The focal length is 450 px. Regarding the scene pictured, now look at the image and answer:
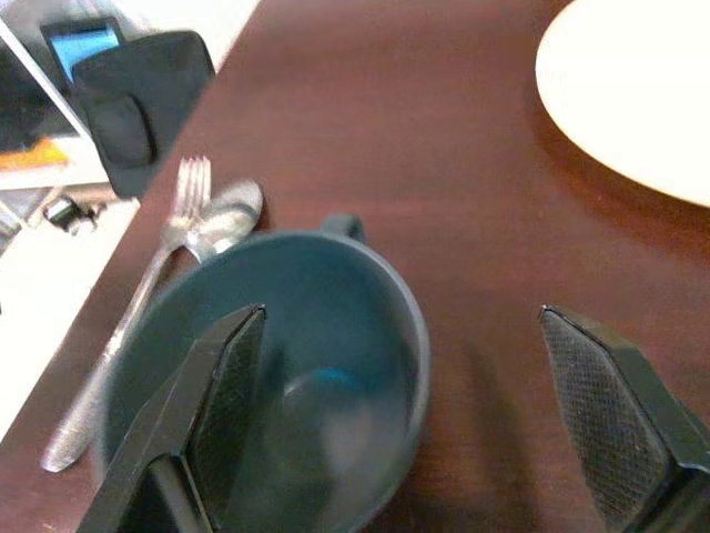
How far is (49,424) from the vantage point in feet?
0.701

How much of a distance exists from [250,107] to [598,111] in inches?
10.08

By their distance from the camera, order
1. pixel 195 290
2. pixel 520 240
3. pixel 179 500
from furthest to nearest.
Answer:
pixel 520 240
pixel 195 290
pixel 179 500

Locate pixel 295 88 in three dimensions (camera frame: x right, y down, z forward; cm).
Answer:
(-4.7, -14.0, 37.2)

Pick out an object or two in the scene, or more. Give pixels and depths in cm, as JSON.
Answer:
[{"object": "spoon", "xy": [223, 220], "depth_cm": 26.1}, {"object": "fork", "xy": [159, 263], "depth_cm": 26.0}]

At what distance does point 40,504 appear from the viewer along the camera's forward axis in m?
0.189

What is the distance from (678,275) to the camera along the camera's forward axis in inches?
7.60

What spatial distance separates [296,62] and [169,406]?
38.5 centimetres

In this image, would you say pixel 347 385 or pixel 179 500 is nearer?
pixel 179 500

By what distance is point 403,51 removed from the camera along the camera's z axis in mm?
366

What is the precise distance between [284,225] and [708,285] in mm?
209

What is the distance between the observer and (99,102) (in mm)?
911

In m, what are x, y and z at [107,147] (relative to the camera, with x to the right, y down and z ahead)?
(-0.504, -0.227, 0.928)

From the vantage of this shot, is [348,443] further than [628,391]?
Yes

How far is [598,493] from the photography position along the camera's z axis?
0.273 feet

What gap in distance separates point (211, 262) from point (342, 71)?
0.881 ft

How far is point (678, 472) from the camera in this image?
66 mm

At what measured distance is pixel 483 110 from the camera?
296mm
